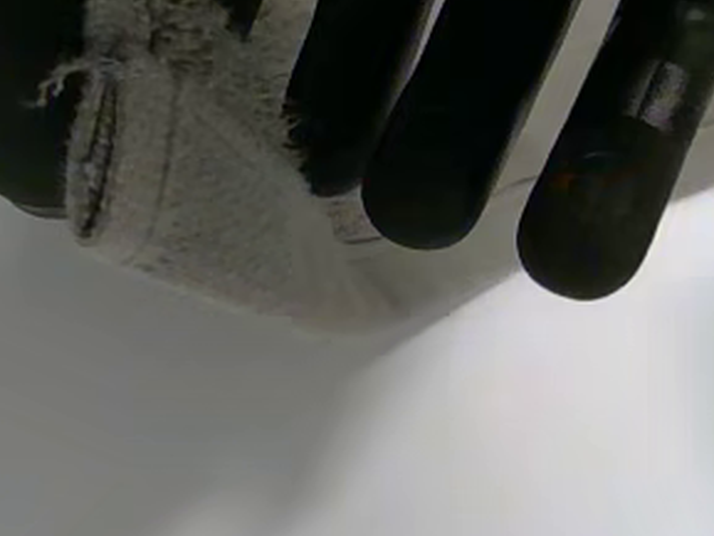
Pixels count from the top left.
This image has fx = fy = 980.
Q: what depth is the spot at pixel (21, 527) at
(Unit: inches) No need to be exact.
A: 6
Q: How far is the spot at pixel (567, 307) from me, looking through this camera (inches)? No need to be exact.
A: 10
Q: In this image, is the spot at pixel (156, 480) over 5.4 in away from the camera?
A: yes
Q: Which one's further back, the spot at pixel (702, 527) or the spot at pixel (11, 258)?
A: spot at pixel (702, 527)
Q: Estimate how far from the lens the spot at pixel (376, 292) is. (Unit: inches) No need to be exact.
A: 9
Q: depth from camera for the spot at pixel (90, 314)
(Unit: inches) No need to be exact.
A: 7
